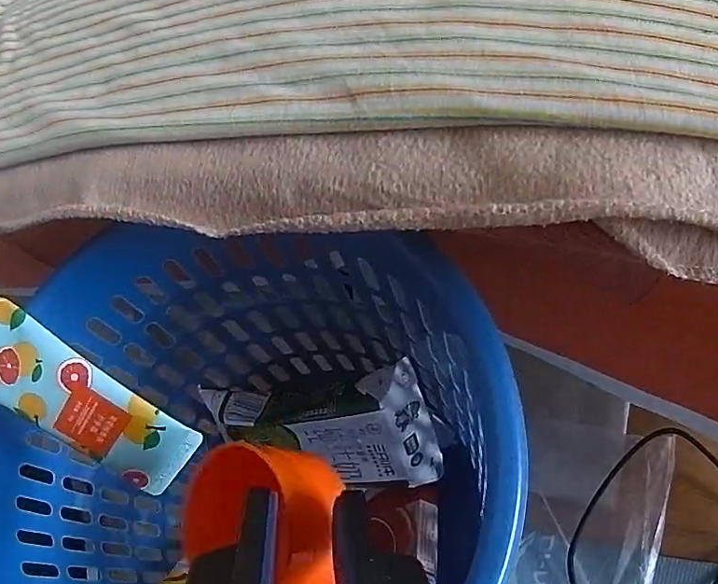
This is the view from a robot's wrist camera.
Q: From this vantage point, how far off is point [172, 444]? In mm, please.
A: About 187 millimetres from the camera.
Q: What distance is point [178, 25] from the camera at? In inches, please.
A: Its depth is about 8.5 inches.
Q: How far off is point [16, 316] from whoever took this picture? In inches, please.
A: Looks like 6.7 inches.
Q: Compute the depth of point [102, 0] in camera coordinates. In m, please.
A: The camera is 0.248 metres from point [102, 0].
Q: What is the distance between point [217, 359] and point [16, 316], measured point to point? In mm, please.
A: ~192 millimetres
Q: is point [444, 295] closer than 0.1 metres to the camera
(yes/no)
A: No
